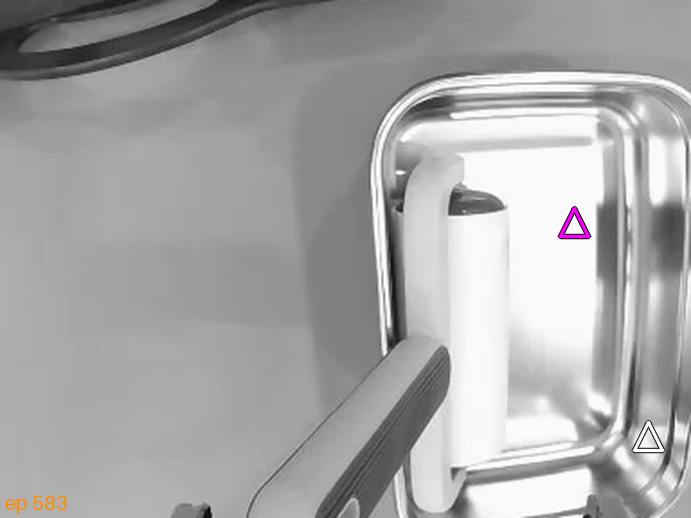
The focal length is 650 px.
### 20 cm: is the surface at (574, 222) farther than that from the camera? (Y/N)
Y.

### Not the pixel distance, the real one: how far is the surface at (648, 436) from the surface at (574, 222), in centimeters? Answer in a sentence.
A straight line from the surface at (648, 436) to the surface at (574, 222) would be 10.4 cm long.

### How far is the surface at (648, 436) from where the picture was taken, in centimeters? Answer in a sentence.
Along the camera's viewing axis, the surface at (648, 436) is 26.6 cm out.

